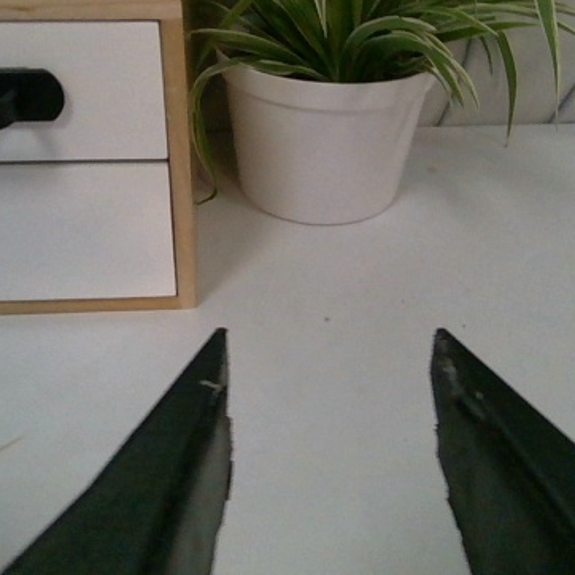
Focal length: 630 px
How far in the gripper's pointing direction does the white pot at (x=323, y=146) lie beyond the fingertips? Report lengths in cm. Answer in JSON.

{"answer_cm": 34.2}

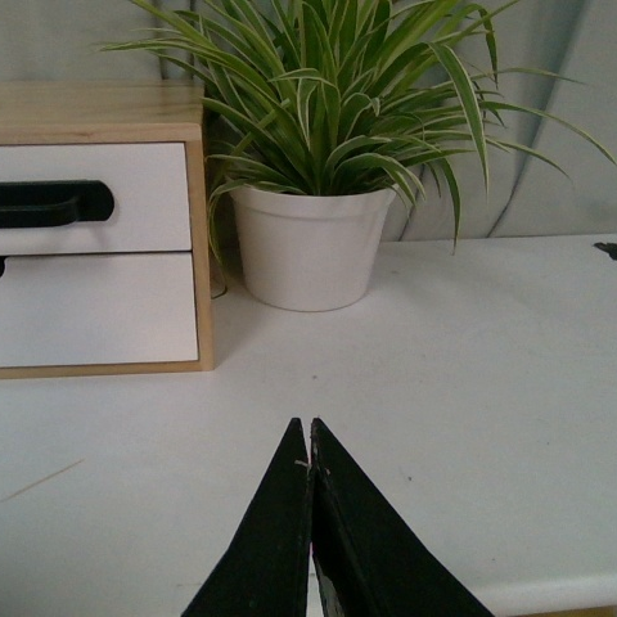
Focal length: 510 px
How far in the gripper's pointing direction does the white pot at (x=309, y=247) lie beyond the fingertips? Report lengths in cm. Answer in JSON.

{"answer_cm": 37.3}

